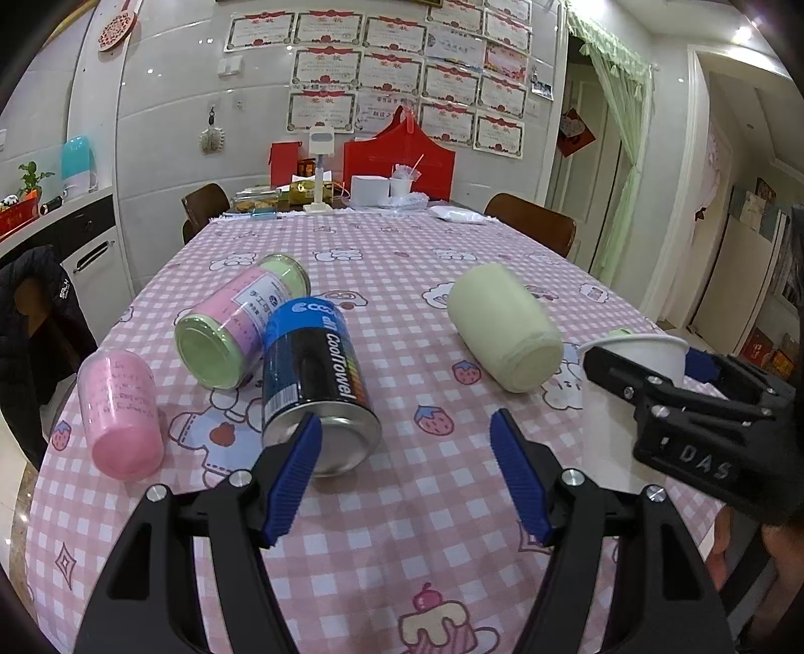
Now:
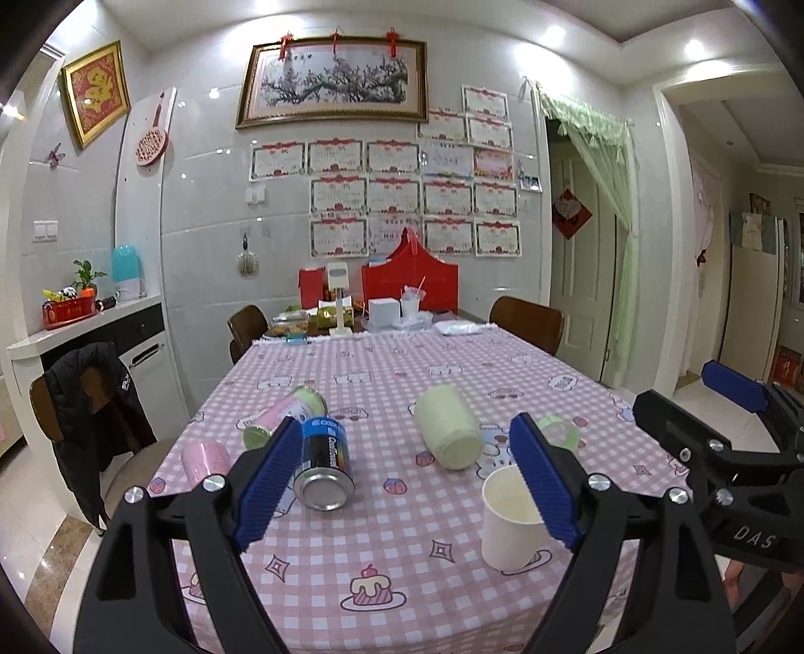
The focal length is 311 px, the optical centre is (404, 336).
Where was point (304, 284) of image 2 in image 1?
[276, 160]
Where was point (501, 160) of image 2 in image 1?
[515, 60]
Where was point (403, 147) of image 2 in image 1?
[409, 27]
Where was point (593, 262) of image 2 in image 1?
[589, 185]
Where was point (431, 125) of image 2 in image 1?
[444, 11]
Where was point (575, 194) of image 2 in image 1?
[581, 116]
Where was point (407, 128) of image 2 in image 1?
[416, 9]
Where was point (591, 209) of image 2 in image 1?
[595, 133]
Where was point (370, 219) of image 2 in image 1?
[360, 94]
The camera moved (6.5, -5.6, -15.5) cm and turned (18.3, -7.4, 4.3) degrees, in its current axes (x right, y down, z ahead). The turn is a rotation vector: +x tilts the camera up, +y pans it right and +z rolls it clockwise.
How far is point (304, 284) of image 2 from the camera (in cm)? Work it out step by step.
Same point in image 1: (276, 160)
Lens distortion: too large to triangulate
Depth: about 124.0 cm
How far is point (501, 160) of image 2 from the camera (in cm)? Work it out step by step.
Same point in image 1: (515, 60)
Lens distortion: too large to triangulate
Depth: about 140.5 cm
